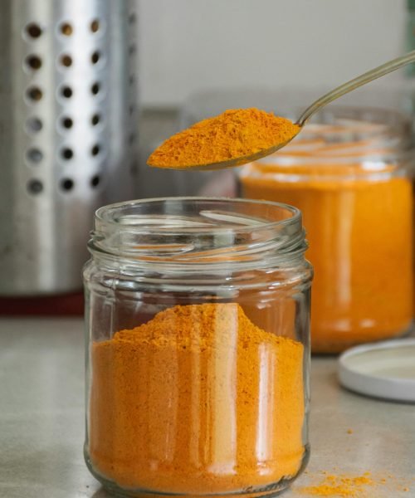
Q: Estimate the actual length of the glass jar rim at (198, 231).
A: About 7 cm
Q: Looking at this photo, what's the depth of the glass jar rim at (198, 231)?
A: About 50 cm
